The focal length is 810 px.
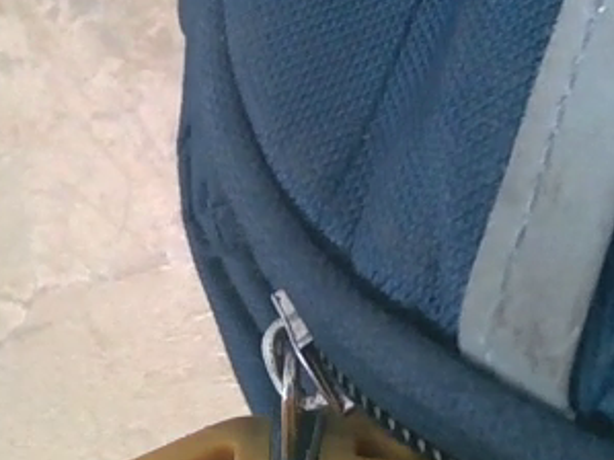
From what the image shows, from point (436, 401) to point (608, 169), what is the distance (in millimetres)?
24

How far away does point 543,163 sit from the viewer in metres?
0.068

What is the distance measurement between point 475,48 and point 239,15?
29mm

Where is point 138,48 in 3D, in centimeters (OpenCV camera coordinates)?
(-5.4, -5.8, 25.3)

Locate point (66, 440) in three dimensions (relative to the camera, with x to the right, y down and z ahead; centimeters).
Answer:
(-6.8, 5.9, 23.2)

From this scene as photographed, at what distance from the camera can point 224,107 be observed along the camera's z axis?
9.0 centimetres

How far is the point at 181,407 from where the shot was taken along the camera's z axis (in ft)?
0.692

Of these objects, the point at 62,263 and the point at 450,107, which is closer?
the point at 450,107

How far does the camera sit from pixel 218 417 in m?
0.203

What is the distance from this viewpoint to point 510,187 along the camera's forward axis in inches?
2.71

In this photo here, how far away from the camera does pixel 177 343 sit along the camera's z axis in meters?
0.217

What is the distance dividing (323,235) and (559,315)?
23 millimetres

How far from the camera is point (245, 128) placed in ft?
0.287

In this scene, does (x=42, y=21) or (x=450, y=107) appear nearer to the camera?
(x=450, y=107)

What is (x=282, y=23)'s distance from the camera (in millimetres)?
85

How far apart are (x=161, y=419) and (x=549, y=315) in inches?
6.44

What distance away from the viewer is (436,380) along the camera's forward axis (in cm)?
6.9

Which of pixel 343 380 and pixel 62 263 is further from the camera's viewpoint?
pixel 62 263

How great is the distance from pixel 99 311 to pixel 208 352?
0.045 meters

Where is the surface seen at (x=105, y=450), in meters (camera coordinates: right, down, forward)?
(-0.054, 0.059, 0.223)
